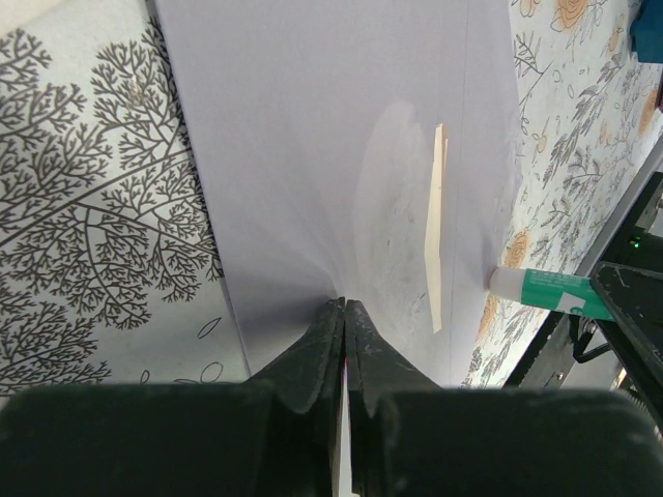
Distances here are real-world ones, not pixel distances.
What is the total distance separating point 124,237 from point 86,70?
0.109 feet

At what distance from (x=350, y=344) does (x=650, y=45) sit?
0.29 meters

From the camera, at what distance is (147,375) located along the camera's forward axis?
111 mm

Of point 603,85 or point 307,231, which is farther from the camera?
point 603,85

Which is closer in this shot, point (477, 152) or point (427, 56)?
point (427, 56)

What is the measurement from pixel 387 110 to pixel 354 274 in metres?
0.06

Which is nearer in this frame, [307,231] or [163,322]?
[163,322]

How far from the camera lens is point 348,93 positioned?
125 mm

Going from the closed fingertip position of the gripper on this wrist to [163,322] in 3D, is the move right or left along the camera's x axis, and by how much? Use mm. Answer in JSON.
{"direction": "left", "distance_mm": 45}

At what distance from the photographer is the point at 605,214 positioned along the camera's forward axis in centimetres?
36.9

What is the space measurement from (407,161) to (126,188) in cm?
9.4

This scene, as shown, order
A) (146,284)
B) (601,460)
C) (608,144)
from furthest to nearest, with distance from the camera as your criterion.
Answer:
(608,144), (146,284), (601,460)

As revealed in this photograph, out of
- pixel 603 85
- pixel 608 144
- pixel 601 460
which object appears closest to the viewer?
pixel 601 460

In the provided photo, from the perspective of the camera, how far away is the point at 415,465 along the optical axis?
0.098 ft

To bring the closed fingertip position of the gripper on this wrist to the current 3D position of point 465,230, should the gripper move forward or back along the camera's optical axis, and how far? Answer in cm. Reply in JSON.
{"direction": "forward", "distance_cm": 5.2}

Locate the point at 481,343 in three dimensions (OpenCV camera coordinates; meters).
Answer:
(0.090, 0.057, 0.262)

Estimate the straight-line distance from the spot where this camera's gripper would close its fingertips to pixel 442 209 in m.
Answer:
0.06

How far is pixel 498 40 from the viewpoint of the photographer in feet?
0.56

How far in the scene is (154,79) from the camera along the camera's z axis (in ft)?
0.30

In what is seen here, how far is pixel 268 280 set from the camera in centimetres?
12.7

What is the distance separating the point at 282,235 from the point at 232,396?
0.306 ft

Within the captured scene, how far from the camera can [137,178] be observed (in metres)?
0.09

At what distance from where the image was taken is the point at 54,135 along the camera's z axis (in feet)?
0.27

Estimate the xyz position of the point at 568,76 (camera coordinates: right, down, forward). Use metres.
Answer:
(0.124, -0.090, 0.226)

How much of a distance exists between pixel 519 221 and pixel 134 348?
0.21 m

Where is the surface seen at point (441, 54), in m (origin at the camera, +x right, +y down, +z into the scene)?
(0.037, -0.065, 0.148)

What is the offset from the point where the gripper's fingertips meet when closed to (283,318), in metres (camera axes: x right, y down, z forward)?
(-0.019, 0.001, -0.012)
